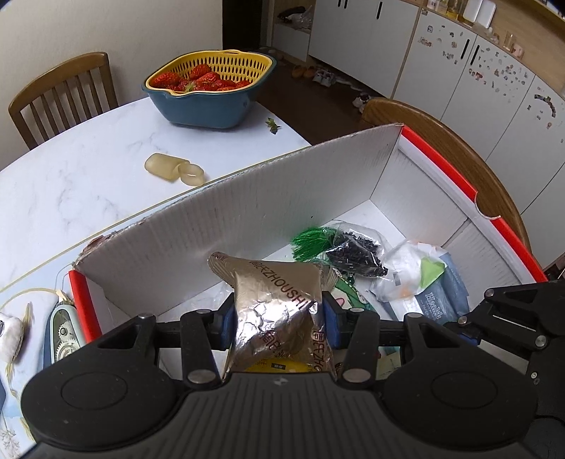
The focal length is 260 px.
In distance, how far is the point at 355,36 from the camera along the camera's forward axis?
157.8cm

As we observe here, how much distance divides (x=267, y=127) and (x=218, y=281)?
0.809 ft

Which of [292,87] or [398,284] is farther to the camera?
[292,87]

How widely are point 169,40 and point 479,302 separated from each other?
1.280 m

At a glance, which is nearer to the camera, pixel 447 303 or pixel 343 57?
pixel 447 303

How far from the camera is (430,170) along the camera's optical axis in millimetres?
205

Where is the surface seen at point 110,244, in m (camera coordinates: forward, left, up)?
(0.123, 0.092, -0.005)

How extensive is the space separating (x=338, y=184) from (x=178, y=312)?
0.180m

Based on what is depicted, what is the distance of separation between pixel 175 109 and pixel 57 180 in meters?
0.213

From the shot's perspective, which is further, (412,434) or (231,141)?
(231,141)

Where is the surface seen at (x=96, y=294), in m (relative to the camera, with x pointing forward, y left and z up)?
(0.121, 0.104, -0.034)

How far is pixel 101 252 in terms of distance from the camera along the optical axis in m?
0.121

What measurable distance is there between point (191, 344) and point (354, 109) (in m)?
2.193

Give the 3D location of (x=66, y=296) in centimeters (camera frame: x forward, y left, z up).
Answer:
(19.8, 21.6, -6.2)

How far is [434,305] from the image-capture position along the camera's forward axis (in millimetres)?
189

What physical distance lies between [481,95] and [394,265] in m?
1.616

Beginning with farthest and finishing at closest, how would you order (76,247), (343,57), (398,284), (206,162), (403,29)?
(343,57) > (403,29) > (206,162) > (76,247) > (398,284)

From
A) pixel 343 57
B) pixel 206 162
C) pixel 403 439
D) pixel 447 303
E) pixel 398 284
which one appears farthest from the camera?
pixel 343 57

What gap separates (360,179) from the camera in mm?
245

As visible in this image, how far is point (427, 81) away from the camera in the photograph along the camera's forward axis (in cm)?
132.7

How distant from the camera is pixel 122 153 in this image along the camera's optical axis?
0.319 m

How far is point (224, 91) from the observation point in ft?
0.907

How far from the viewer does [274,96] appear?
189.9 centimetres
